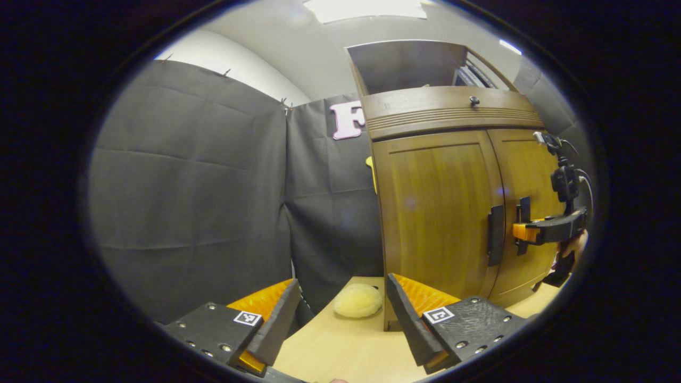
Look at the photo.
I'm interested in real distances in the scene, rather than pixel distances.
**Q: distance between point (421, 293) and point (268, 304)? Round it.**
10 centimeters

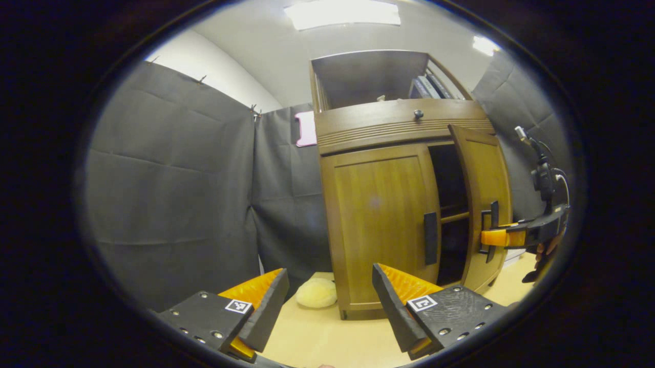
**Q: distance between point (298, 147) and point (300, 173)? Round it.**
15 centimeters

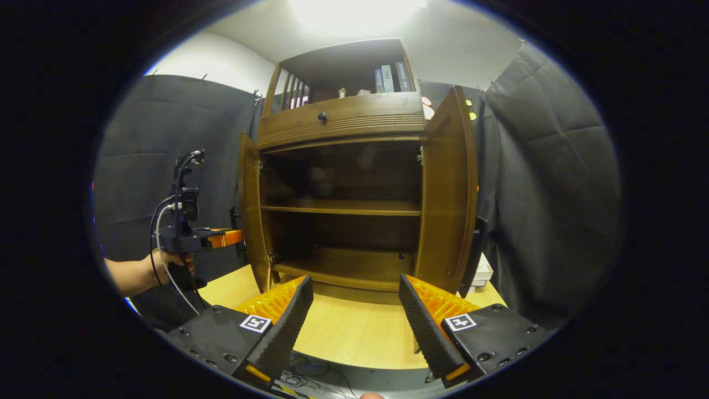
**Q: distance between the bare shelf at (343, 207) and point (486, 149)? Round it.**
102 centimeters

